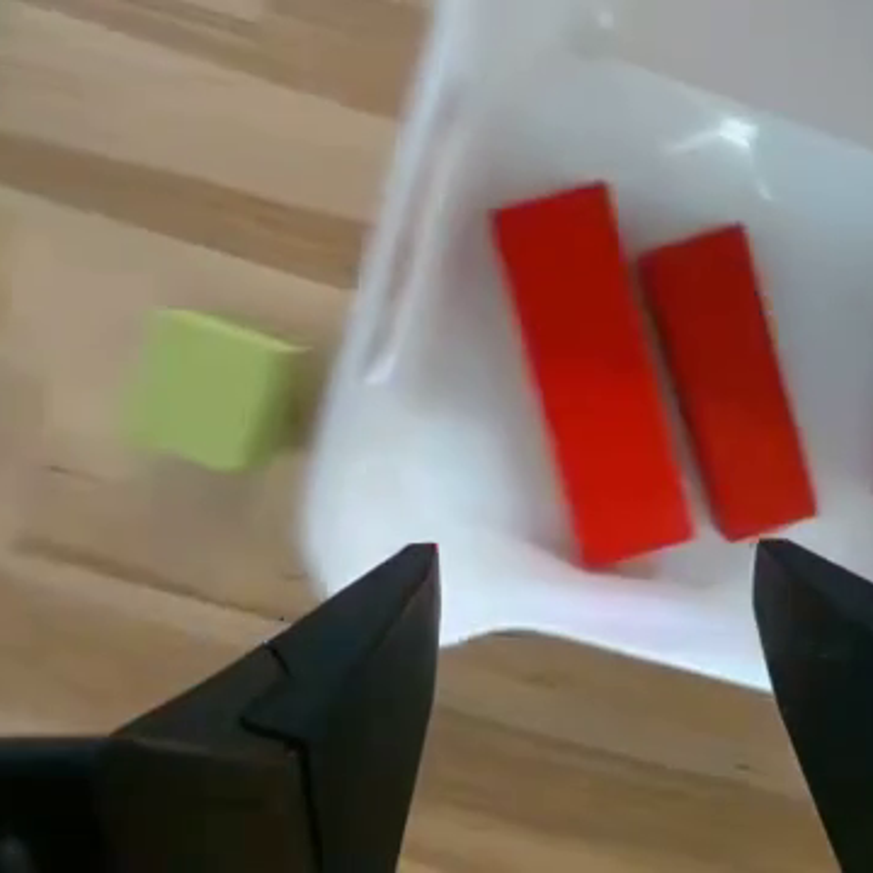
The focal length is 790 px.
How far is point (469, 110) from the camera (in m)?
0.20
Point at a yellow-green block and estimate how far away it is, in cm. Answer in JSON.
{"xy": [212, 398], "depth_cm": 18.1}
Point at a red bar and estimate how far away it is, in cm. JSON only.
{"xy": [697, 270], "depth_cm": 19.7}
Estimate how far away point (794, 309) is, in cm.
21.5
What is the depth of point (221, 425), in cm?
18.1
